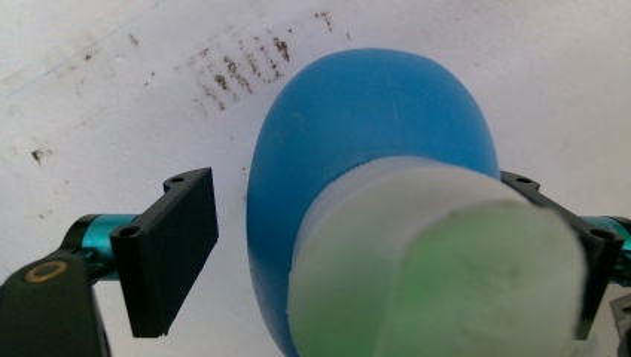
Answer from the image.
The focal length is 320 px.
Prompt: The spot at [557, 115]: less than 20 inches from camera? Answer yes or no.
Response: yes

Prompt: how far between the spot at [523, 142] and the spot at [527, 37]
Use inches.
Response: Just about 3 inches.

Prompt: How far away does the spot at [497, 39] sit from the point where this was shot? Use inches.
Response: The depth is 8 inches.

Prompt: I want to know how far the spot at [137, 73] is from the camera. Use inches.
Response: The depth is 8 inches.

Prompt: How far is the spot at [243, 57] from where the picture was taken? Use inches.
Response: Depth: 8 inches.

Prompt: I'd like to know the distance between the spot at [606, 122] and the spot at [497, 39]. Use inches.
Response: About 4 inches apart.

